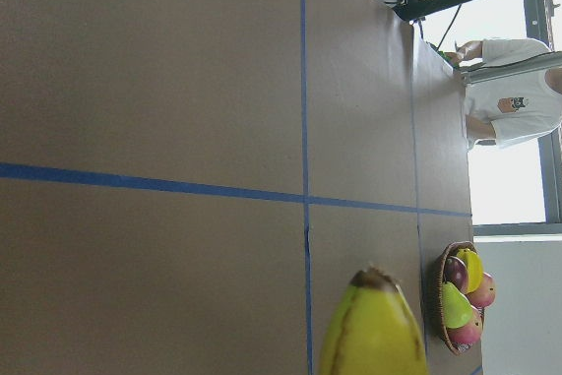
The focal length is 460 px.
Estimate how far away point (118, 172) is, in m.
0.382
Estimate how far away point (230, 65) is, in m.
0.509
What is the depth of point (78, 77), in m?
0.360
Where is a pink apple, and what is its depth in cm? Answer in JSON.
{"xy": [467, 334], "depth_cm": 92.3}
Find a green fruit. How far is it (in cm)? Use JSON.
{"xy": [456, 304], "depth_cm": 88.1}
